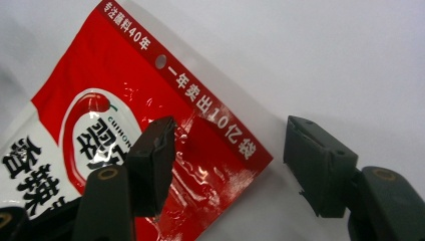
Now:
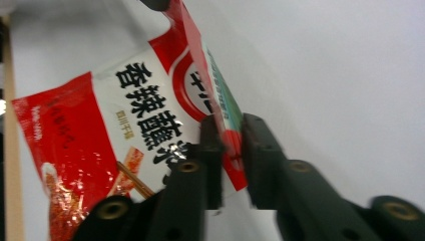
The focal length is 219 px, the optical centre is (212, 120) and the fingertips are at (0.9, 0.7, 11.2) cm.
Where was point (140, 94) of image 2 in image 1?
[32, 182]
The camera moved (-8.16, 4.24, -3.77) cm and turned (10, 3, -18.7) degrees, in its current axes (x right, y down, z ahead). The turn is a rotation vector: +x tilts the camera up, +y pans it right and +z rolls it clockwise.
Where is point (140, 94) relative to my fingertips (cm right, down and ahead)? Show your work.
Same point in image 1: (32, 182)
Lens distortion: small
With the camera's turn undone = (32, 182) rotated by (-10, -3, 18.7) degrees = (-15, 158)
Disparity in x = -15 - 140 = -155 px
Pixels from centre = -15 - 212 = -227 px
Depth = (focal length * move right - pixels from centre * move ahead) / disparity = (219 * (-8.16) - (-227) * (-3.77)) / (-155) = (-1787.04 - 855.79) / (-155) = -2642.83 / (-155) = 17.1 cm
Right of the camera = (x - centre x) * depth / focal length = (140 - 212) * 17.1 / 219 = -5.6 cm
Down from the camera = (y - centre y) * depth / focal length = (94 - 120) * 17.1 / 219 = -2.0 cm
From the fingertips = (right, down, depth) - fingertips = (-5.6, -2.0, 17.1) - (0.9, 0.7, 11.2) = (-6.5, -2.7, 5.9) cm
Between the fingers? no
